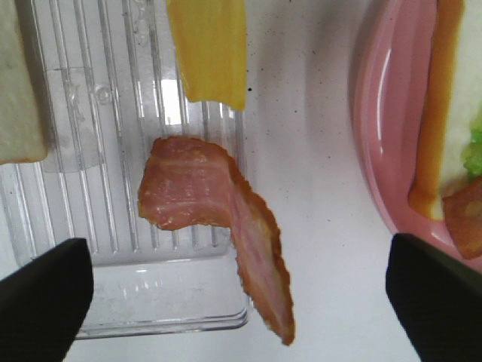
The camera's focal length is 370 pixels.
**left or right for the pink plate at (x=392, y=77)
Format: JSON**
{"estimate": "right"}

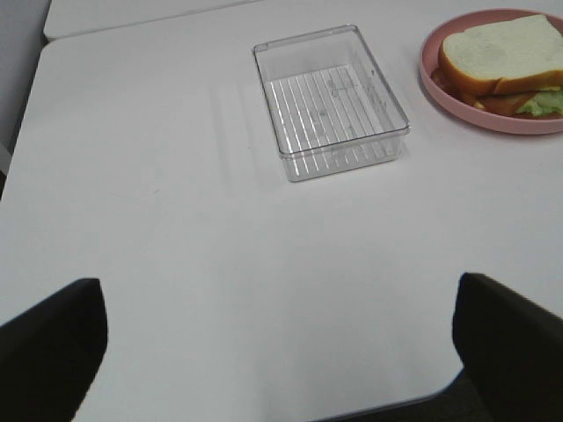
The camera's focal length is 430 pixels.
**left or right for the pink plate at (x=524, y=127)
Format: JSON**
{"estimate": "right"}

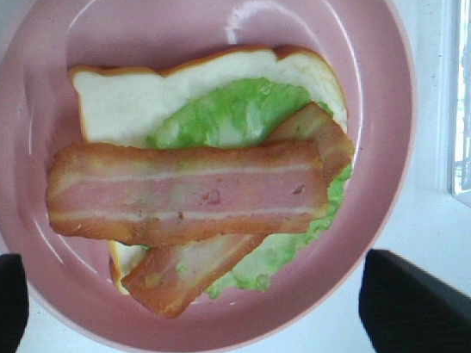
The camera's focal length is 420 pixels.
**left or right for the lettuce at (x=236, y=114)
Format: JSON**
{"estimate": "right"}

